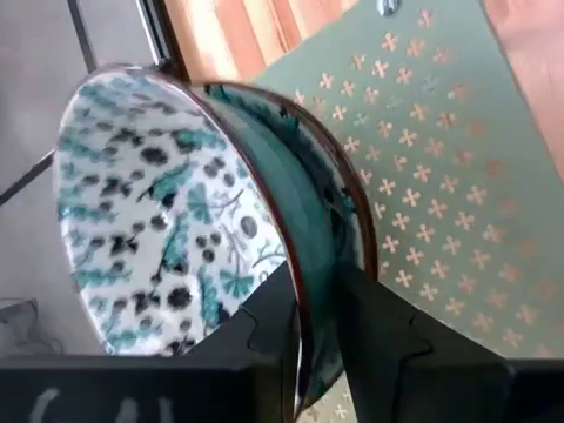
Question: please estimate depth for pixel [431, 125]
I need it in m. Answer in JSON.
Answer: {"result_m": 0.150}

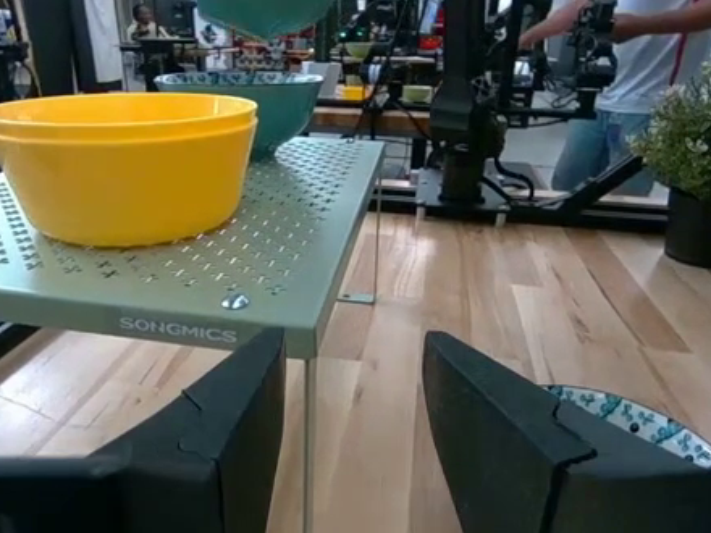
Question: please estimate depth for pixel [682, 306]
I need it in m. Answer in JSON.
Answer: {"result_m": 0.550}

